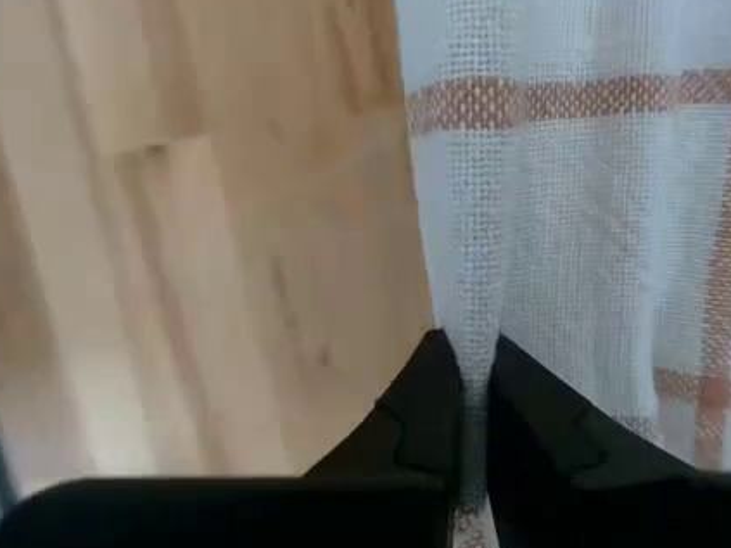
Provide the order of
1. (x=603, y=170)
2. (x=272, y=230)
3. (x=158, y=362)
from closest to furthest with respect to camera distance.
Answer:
(x=603, y=170)
(x=272, y=230)
(x=158, y=362)

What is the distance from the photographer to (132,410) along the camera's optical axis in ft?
0.708

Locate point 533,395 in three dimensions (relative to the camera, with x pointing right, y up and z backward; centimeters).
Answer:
(2.3, -1.7, -7.5)

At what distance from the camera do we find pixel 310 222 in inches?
6.44

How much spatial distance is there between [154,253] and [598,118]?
14.4 centimetres

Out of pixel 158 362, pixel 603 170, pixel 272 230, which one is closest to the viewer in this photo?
pixel 603 170

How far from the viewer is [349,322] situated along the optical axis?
167mm

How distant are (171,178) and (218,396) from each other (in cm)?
7.4

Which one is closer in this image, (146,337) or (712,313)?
(712,313)

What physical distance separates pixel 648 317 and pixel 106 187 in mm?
171

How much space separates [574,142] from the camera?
0.121 m

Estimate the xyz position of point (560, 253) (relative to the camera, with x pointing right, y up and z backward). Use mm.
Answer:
(46, 5, -127)

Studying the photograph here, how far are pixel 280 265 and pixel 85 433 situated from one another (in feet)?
0.401

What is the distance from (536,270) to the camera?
0.418ft

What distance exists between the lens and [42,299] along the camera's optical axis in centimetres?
22.0

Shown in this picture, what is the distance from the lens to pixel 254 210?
6.71 inches

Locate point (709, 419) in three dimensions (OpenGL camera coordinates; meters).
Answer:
(0.084, -0.036, -0.130)

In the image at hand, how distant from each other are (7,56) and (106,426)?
0.136 m

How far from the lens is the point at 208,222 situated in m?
0.179

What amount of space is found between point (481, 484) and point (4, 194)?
205 millimetres

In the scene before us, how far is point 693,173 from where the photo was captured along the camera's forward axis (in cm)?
12.0

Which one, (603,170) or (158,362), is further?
(158,362)

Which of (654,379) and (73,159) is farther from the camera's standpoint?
(73,159)
